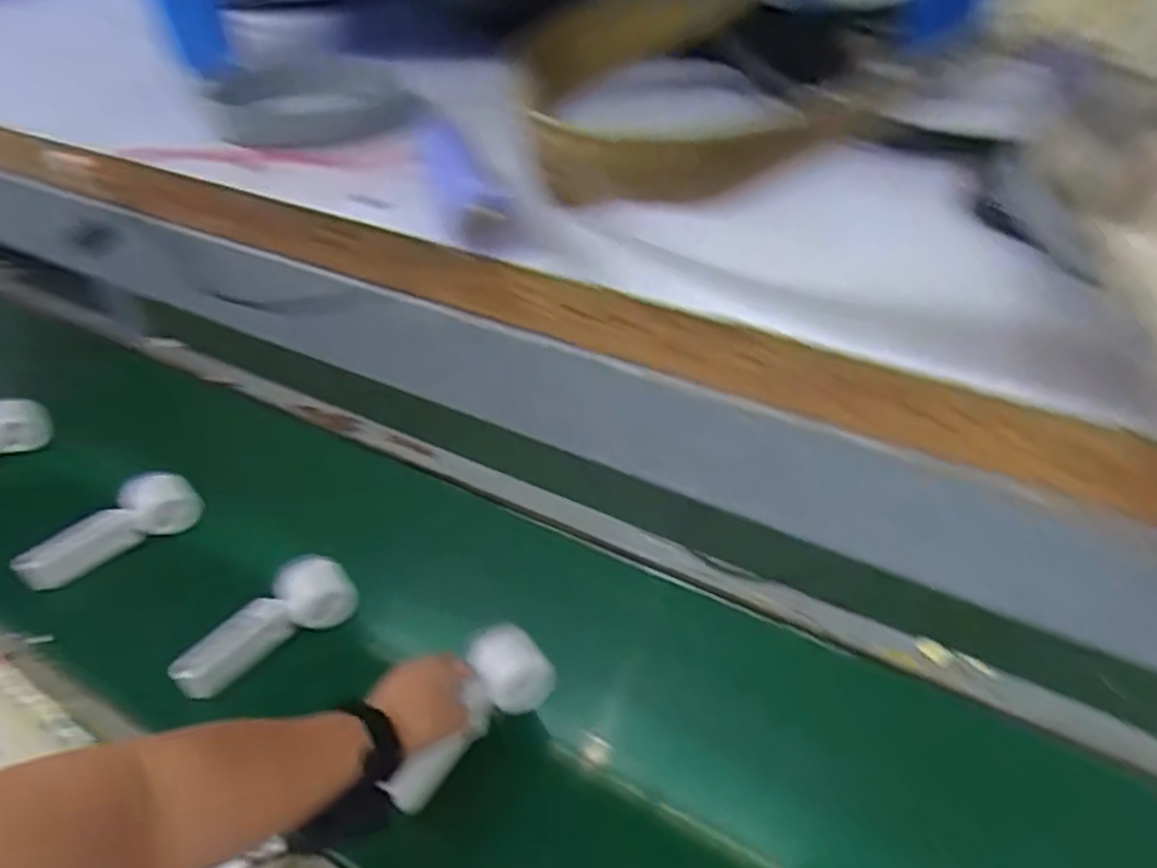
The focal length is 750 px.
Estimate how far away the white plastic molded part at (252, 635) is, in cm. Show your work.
Endpoints: (168, 676), (348, 574)
Physical size ≈ 20.5 cm
Size in the image = √((348 - 168)² + (676 - 574)²) = 207 px
Depth = focal length × physical size / size in the image = 750 × 20.5 / 207 = 74.3 cm
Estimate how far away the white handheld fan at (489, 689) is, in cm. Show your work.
Endpoints: (381, 788), (541, 649)
Physical size ≈ 17.7 cm
Size in the image = √((541 - 381)² + (788 - 649)²) = 212 px
Depth = focal length × physical size / size in the image = 750 × 17.7 / 212 = 62.6 cm
